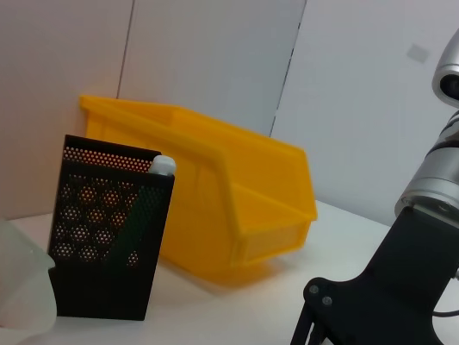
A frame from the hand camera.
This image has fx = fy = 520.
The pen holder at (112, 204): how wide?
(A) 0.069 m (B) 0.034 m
A
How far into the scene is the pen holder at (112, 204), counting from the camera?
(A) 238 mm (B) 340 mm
B
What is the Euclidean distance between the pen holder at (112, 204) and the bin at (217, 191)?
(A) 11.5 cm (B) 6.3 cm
A
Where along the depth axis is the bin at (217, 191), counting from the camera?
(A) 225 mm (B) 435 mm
B
